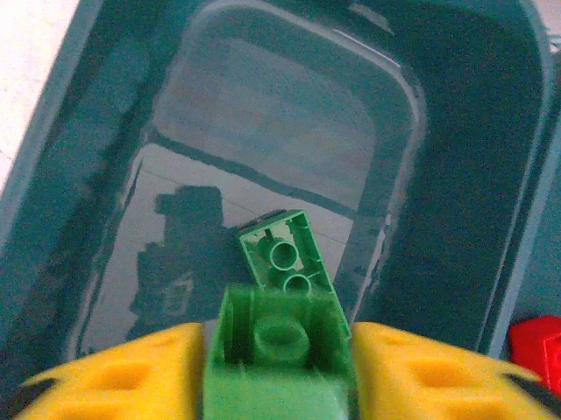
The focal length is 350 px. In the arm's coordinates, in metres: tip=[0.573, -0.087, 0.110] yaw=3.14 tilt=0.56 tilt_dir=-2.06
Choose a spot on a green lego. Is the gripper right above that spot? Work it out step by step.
Green lego: pixel (280, 351)
Spot straight below the gripper: (278, 341)
Offset right in the picture ≈ 0.000 m
Offset up in the picture ≈ -0.002 m
Picture right, in the arm's axes = (cos(yaw), sin(yaw)) = (cos(3.14), sin(3.14)) = (-1.000, 0.002)
Picture up, in the arm's axes = (-sin(yaw), cos(yaw)) = (-0.002, -1.000)
Move = offset right × picture right + offset up × picture up = 0.000 × (-1.000, 0.002) + (-0.002) × (-0.002, -1.000) = (0.000, 0.002) m
Target = tip + move = (0.573, -0.087) + (0.000, 0.002) = (0.573, -0.085) m
Distance to move = √(0.000² + 0.002²) = 0.002 m
Lined up (within 0.02 m)? 0.002 < 0.02, so yes
